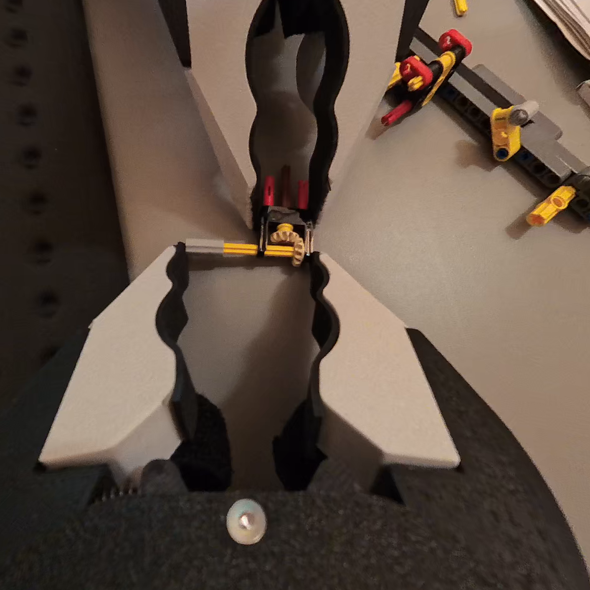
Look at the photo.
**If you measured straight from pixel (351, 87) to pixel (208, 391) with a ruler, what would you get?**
12.7 cm

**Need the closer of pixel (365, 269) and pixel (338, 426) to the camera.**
pixel (338, 426)

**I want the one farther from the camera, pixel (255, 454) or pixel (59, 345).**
pixel (255, 454)

